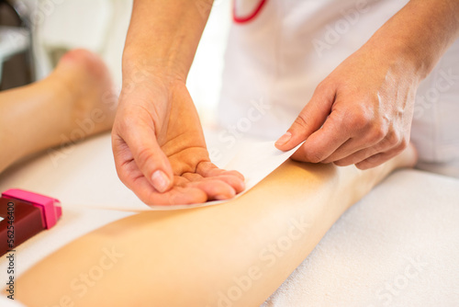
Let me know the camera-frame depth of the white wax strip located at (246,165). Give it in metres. About 0.568m
